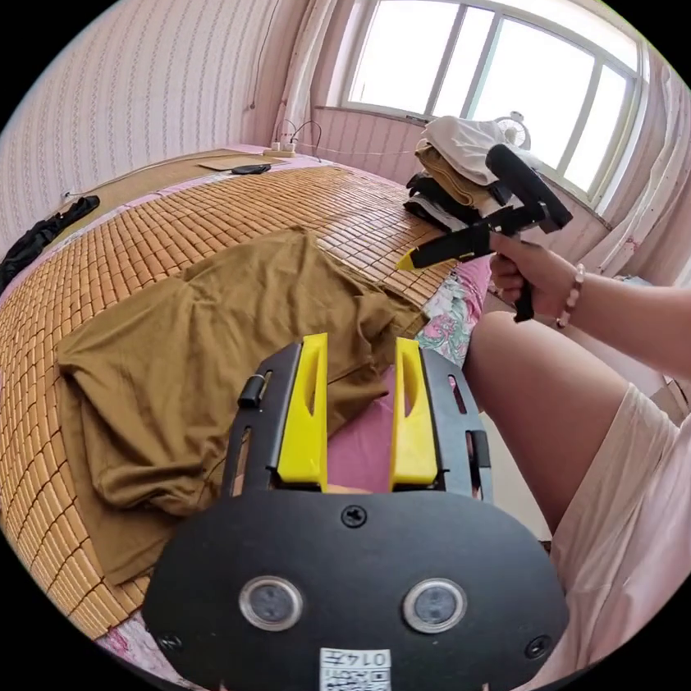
Input: what is distance of the spot at pixel (292, 320) to the camera
Output: 260 mm, roughly.
Input: What distance is the spot at pixel (336, 148) from the camera at?
Output: I'd estimate 1382 mm.
Input: The spot at pixel (322, 290) or the spot at pixel (352, 395), farther from camera?
Output: That's the spot at pixel (322, 290).
Input: which one closer to camera, the spot at pixel (242, 253) or the spot at pixel (427, 286)?
Output: The nearer one is the spot at pixel (242, 253).
Input: What is the distance between the camera and the spot at pixel (450, 310)?
Output: Somewhere near 346 mm.
Input: For the log: distance between the spot at pixel (427, 286) and the spot at pixel (450, 310)?
Output: About 57 mm apart.
Input: Estimate how far the spot at pixel (336, 148) lies from the spot at pixel (292, 320) in the physical scene.
Output: Around 1859 mm.
